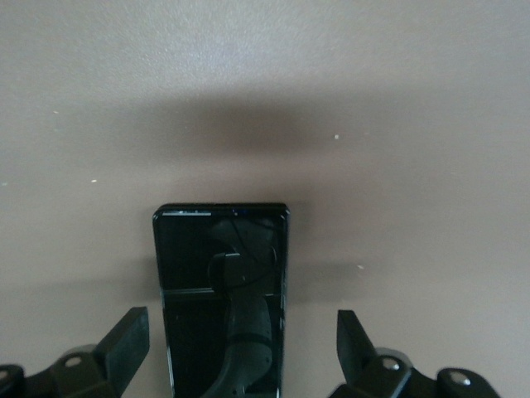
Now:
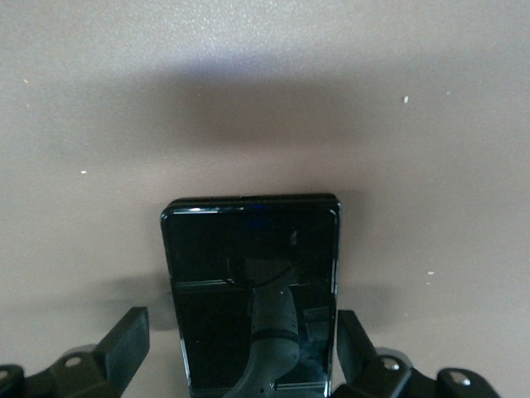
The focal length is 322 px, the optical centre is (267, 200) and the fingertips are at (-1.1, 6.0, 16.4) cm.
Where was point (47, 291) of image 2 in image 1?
[54, 275]
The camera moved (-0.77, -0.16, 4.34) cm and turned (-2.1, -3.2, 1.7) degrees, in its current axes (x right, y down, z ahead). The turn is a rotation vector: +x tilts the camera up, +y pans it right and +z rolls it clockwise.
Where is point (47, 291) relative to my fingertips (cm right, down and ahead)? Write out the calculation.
In image 1: (54, 275)
Lens distortion: small
Corrected for the turn = (54, 275) rotated by (2.1, 3.2, -1.7) degrees = (83, 266)
Disparity in x = 83 - 47 = 36 px
Pixels from centre = 83 - 267 = -184 px
Depth = (focal length * move right - pixels from centre * move ahead) / disparity = (322 * (-0.77) - (-184) * 4.34) / 36 = (-247.94 - (-798.56)) / 36 = 550.62 / 36 = 15.3 cm
Right of the camera ~ -10.6 cm
Down from the camera ~ 4.4 cm
From the fingertips = (right, down, depth) - fingertips = (-10.6, 4.4, 15.3) - (-1.1, 6.0, 16.4) = (-9.5, -1.6, -1.1) cm
Would closing now pinch that exact spot? no
